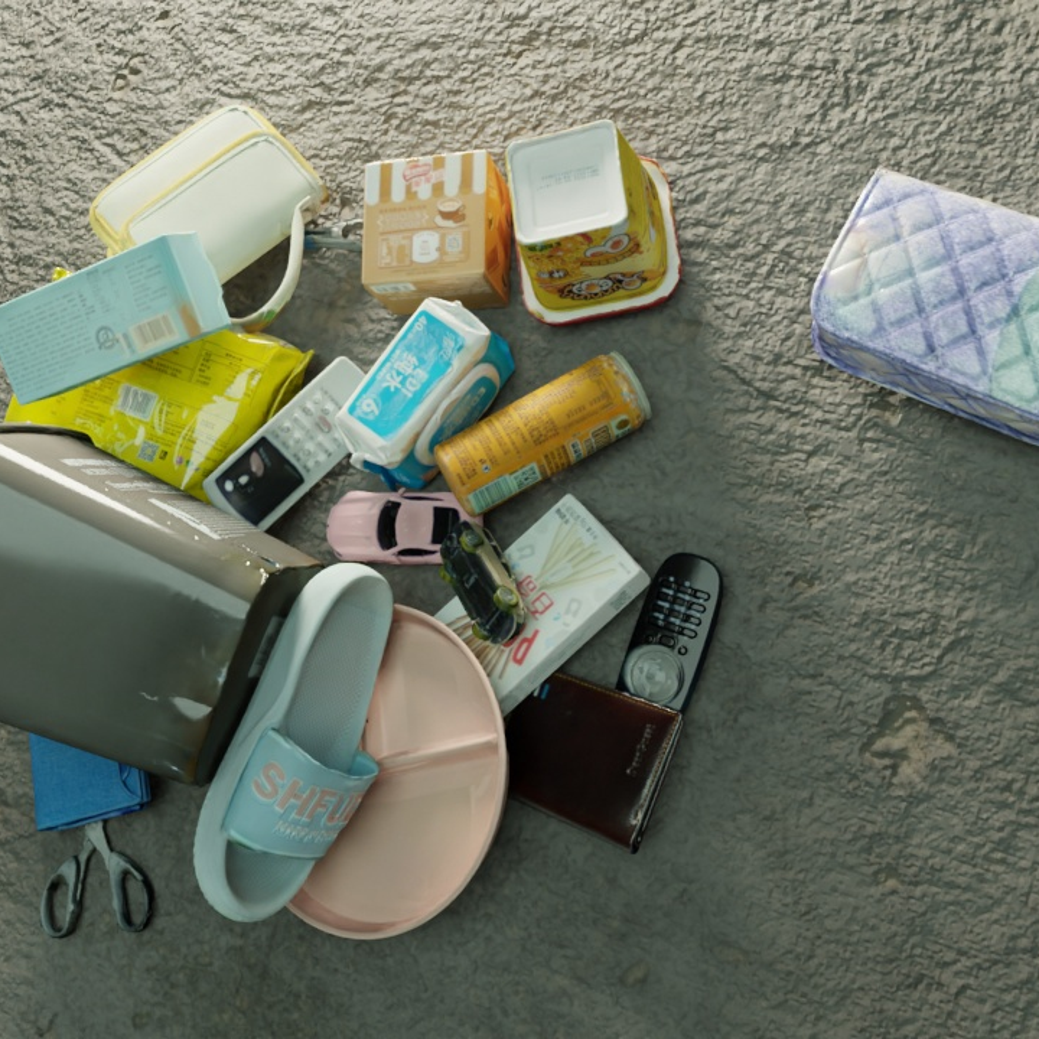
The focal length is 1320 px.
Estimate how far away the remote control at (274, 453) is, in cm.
98.4
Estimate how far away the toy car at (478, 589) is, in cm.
90.6
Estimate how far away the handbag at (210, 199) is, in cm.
100.9
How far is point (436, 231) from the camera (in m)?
0.939
